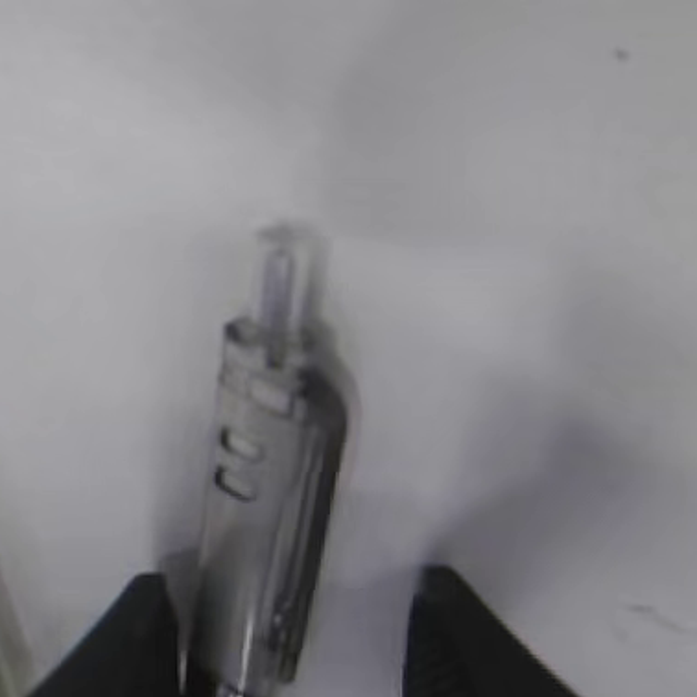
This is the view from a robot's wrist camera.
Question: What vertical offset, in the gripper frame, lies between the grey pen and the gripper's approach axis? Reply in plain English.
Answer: In the gripper frame, the vertical correction needed to align with the grey pen is 2 centimeters up.

